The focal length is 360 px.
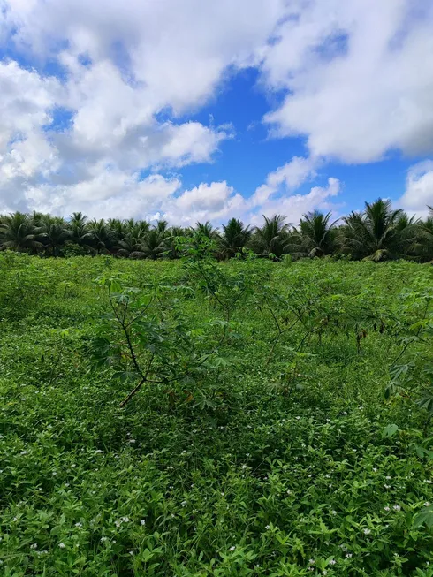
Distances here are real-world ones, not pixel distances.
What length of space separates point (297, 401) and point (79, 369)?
2383 mm

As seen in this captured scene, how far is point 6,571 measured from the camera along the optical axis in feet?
5.21

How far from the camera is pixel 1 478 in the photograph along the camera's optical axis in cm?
220

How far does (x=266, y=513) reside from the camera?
6.64ft

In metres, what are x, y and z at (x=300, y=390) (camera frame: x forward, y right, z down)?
(3.53, 0.81, 1.00)

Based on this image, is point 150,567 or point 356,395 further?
point 356,395

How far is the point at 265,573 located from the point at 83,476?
4.05ft

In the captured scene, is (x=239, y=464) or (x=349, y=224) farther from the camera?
(x=349, y=224)

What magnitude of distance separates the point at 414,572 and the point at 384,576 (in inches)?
8.3

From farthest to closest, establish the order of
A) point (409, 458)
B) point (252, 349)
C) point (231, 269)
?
point (231, 269), point (252, 349), point (409, 458)

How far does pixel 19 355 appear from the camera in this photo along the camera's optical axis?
13.8 feet

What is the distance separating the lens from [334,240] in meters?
21.8

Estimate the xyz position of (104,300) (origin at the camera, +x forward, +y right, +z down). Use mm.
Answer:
(7516, -2312, 256)

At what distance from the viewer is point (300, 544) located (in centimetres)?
174

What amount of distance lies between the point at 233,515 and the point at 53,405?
1855mm

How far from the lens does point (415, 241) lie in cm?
1959

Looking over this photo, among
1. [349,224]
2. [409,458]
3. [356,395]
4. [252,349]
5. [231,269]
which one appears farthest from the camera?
[349,224]

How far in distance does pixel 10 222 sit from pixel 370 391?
92.5ft

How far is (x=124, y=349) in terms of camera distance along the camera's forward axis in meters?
3.42

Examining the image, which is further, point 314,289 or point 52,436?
point 314,289

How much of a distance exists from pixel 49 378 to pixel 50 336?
1321 millimetres

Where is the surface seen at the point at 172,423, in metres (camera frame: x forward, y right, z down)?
(2.90, -0.35, 1.08)

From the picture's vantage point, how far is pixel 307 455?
8.24ft
